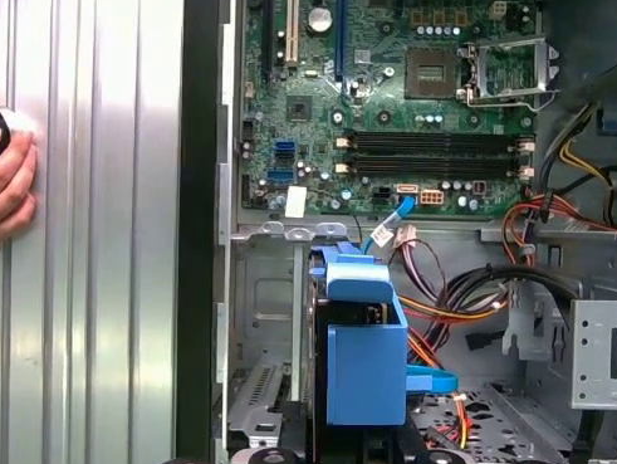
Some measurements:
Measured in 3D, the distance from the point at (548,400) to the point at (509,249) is 119 millimeters.
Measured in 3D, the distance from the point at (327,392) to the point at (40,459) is 437 millimeters.
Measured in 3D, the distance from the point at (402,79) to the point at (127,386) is 361 millimeters.
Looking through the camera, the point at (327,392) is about 127 millimeters away.
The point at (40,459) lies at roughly 447 millimeters from the camera.
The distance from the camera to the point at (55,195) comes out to 446 millimeters.
